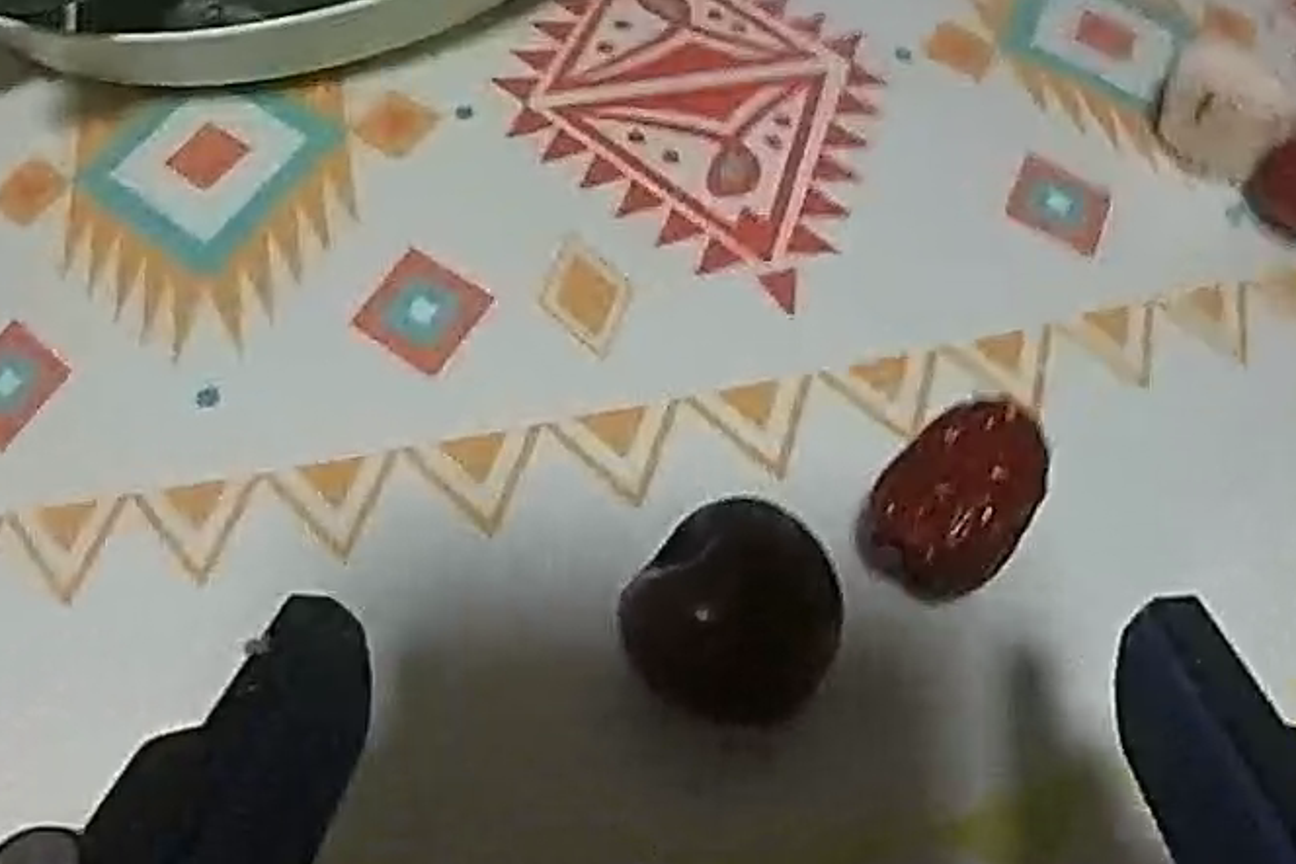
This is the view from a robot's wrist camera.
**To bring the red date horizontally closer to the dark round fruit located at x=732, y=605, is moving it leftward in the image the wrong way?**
No.

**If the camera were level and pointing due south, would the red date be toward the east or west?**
West.

